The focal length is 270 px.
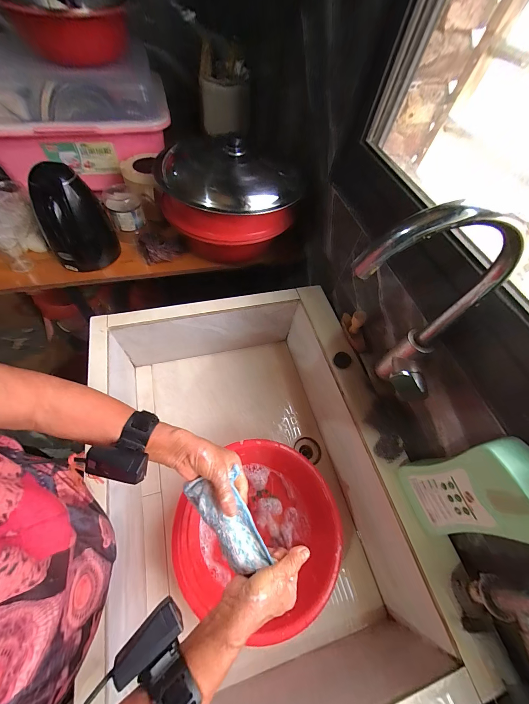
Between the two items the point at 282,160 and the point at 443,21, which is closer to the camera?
the point at 443,21

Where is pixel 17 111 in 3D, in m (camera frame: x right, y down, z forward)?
(-0.644, -0.626, 0.666)

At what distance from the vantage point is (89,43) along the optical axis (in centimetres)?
52.7

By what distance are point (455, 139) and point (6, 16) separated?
104.0cm

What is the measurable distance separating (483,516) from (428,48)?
0.78 metres

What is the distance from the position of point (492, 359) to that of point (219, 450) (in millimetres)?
398

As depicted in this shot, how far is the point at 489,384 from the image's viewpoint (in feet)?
1.31

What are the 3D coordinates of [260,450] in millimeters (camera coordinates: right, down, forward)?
(-12, 215, 590)

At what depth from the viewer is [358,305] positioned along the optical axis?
0.64 metres

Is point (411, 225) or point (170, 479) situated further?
point (170, 479)

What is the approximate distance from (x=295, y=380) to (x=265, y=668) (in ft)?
1.94

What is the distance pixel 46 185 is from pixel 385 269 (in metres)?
0.69

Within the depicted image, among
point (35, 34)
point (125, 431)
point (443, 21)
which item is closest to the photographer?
point (125, 431)

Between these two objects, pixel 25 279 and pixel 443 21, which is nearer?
pixel 443 21

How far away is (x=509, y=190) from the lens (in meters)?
0.73

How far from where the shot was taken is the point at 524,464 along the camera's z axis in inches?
12.65

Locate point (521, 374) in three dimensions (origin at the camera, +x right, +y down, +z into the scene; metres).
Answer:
(0.332, 0.029, 0.365)

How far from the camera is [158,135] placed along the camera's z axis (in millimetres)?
669

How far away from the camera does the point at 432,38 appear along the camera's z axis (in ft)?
1.60

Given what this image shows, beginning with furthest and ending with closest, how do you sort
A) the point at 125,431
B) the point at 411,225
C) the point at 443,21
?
the point at 443,21 → the point at 125,431 → the point at 411,225

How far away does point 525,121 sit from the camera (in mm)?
622

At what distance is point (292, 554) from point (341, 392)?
31.0 centimetres

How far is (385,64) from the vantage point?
437mm
